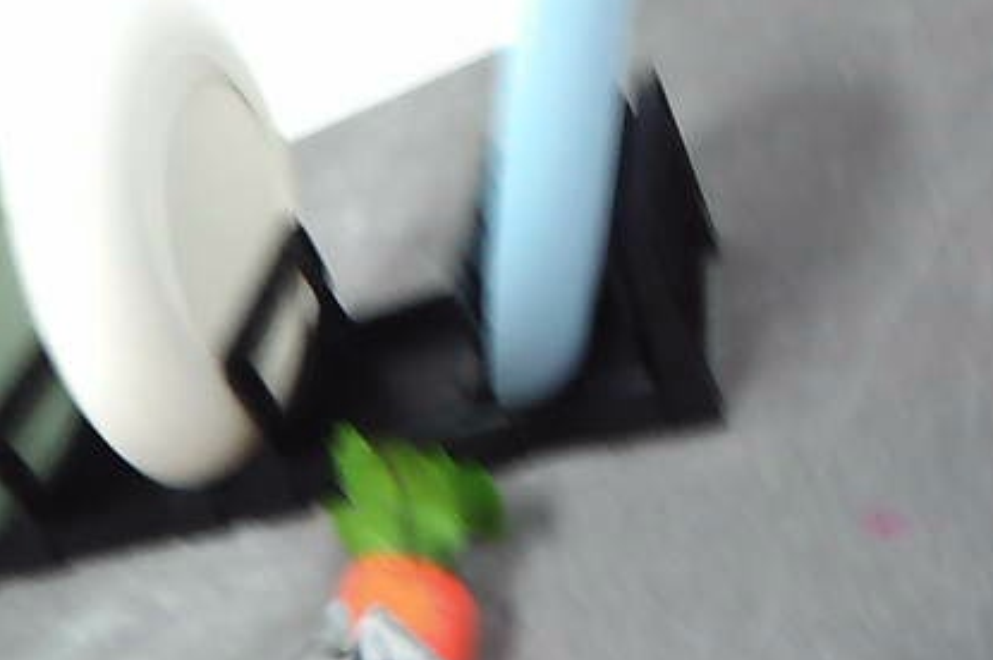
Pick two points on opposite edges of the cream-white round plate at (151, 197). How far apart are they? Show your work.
Physical size ~ 17.2 cm
Opposite edges: (115, 25), (209, 479)
Apparent size = sqrt((209 - 115)**2 + (479 - 25)**2) = 464 px
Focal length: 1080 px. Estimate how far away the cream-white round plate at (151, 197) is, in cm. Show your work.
Distance from the camera = focal length * physical size / apparent size = 1080 * 17.2 / 464 = 40.0 cm
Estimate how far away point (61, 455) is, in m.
0.529
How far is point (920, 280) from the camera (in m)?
0.371
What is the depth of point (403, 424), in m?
0.454
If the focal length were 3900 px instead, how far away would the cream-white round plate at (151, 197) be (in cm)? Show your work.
Distance from the camera = focal length * physical size / apparent size = 3900 * 17.2 / 464 = 144.6 cm
